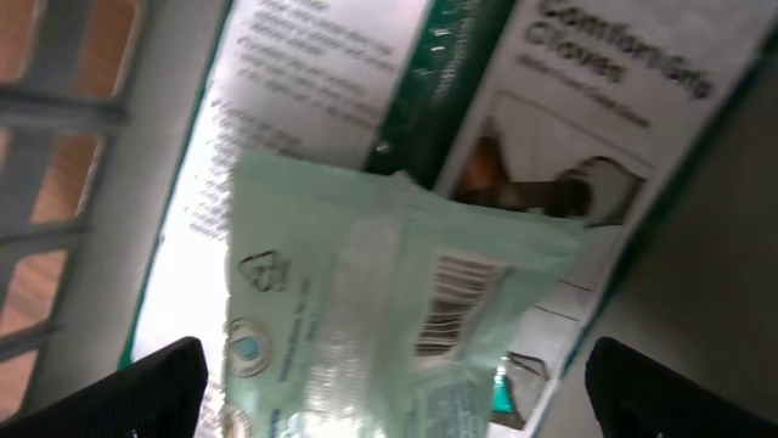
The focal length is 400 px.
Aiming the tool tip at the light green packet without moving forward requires 0.7 centimetres to the right and 1.7 centimetres up.
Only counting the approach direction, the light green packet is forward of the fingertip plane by 1.1 centimetres.
